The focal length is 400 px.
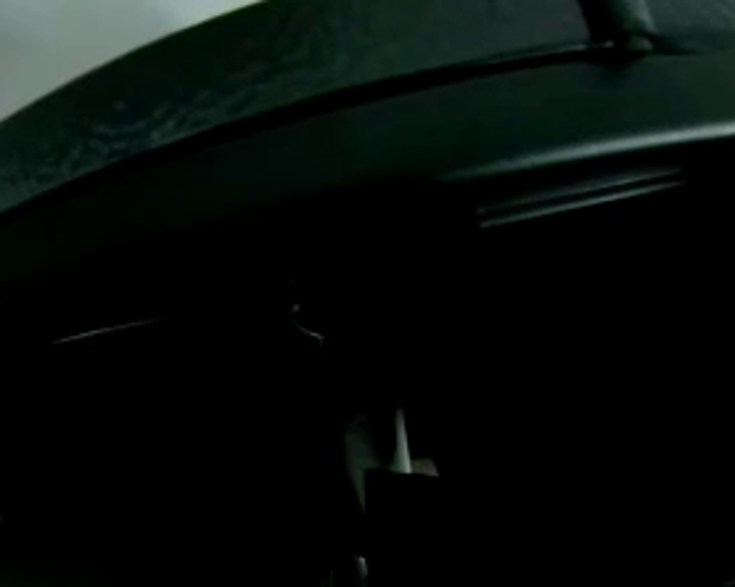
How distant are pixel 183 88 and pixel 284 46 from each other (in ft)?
0.05

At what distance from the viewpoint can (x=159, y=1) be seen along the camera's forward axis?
361 mm

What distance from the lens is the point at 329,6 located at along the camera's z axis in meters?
0.04

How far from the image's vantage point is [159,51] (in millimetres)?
47

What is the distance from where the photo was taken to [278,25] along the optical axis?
4.6 centimetres

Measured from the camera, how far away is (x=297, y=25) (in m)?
0.05

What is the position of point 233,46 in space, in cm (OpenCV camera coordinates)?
(-1.8, -3.3, 4.7)

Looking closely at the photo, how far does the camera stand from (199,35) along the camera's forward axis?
4.7 centimetres

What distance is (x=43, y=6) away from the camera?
0.980 feet

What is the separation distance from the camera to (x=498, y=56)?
4.3cm

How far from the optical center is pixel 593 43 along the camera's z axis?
4.3 cm

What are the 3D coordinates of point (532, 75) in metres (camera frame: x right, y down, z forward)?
(0.021, -0.027, 0.044)

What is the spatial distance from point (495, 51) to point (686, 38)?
4.0 cm

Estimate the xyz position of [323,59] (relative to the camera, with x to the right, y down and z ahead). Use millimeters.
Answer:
(-5, -30, 46)
